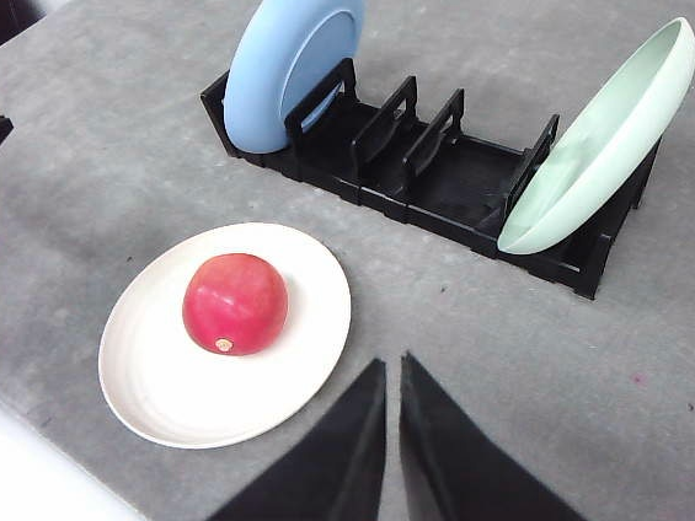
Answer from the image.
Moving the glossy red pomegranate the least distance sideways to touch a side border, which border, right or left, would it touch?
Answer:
left
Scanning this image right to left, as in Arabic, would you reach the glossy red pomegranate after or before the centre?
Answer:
after
